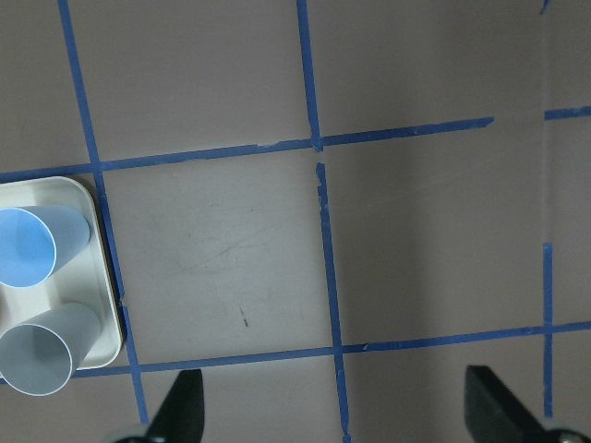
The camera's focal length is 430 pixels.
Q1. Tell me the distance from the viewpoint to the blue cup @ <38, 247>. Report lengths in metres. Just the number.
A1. 0.456

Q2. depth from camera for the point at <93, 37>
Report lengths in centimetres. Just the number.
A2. 43.6

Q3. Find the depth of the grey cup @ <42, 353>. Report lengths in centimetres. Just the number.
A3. 46.4

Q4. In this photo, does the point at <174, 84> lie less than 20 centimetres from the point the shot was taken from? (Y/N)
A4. N

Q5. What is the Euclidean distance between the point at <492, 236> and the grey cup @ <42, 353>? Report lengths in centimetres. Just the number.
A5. 50.8

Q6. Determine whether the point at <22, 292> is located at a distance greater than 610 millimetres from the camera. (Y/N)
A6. N

